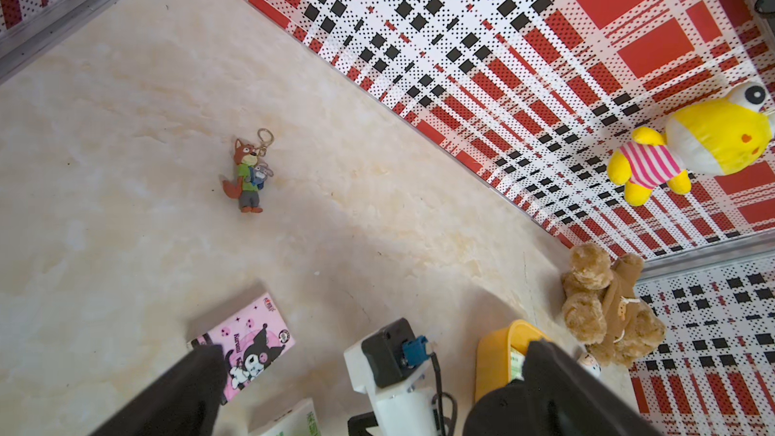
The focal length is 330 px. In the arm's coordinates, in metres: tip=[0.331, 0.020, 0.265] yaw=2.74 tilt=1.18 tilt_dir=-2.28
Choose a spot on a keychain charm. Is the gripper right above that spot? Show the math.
Keychain charm: pixel (250, 172)
Going straight down, the gripper lands at: (186, 398)
Gap right in the image: about 0.003 m
Gap up in the image: about 0.196 m
Image right, in the arm's axes = (cos(yaw), sin(yaw)) = (cos(2.74), sin(2.74)) = (-0.920, 0.391)
Image up, in the arm's axes = (-sin(yaw), cos(yaw)) = (-0.391, -0.920)
Move = gap right * image right + gap up * image up = 0.003 * (-0.920, 0.391) + 0.196 * (-0.391, -0.920) = (-0.079, -0.179) m
Target = tip + move = (0.331, 0.020) + (-0.079, -0.179) = (0.252, -0.159) m
Length of the move = sqrt((-0.079)^2 + (-0.179)^2) = 0.196 m
Lined up (within 0.02 m)? 0.196 >= 0.02, so no
